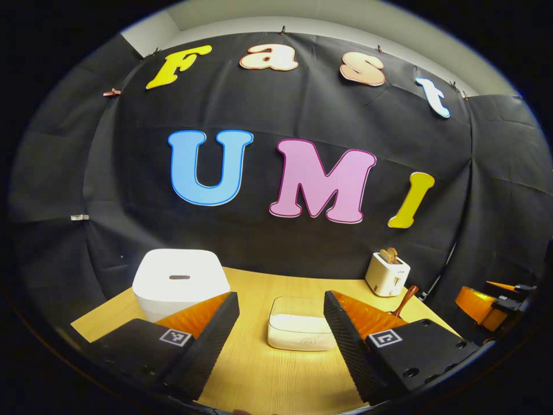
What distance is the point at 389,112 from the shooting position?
494 mm

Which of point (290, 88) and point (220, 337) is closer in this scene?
point (220, 337)

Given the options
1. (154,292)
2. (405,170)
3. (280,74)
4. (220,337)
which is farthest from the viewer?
(405,170)

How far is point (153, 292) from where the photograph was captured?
278mm

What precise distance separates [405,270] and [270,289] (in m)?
0.547

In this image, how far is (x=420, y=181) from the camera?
564mm

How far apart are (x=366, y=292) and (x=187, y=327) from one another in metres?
0.799

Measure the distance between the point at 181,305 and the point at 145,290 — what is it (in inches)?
3.63

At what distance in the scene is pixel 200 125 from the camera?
1.858 ft

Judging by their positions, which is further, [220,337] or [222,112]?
[222,112]

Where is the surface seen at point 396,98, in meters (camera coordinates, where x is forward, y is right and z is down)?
(0.465, 0.440, -0.471)

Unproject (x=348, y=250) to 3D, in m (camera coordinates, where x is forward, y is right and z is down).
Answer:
(0.696, 0.293, 0.198)

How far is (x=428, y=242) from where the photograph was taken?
63.3 centimetres

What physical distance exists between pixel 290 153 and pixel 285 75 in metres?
0.350

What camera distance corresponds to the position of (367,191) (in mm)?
604

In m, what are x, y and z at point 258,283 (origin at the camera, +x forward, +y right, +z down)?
(0.698, -0.077, 0.352)

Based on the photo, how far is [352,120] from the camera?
0.534 m

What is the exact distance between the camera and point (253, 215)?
659mm

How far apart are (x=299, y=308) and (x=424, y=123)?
891 millimetres

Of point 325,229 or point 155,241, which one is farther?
point 155,241

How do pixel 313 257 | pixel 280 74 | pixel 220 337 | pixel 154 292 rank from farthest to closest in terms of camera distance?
pixel 313 257, pixel 280 74, pixel 154 292, pixel 220 337

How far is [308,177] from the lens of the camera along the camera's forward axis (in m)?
0.599

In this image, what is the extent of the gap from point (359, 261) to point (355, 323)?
0.727m
